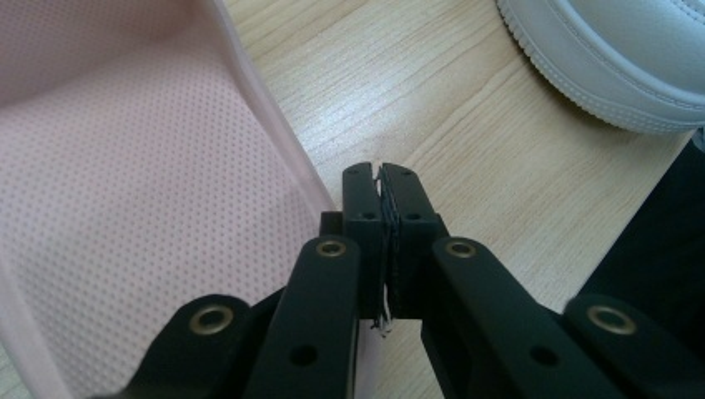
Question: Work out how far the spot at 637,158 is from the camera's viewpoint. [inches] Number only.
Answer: 6.9

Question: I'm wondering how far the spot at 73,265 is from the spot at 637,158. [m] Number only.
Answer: 0.230

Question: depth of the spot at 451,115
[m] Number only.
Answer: 0.159

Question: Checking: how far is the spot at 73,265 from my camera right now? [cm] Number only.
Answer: 9.4

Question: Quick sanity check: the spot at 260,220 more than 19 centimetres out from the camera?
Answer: no

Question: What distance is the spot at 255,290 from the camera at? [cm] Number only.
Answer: 10.5

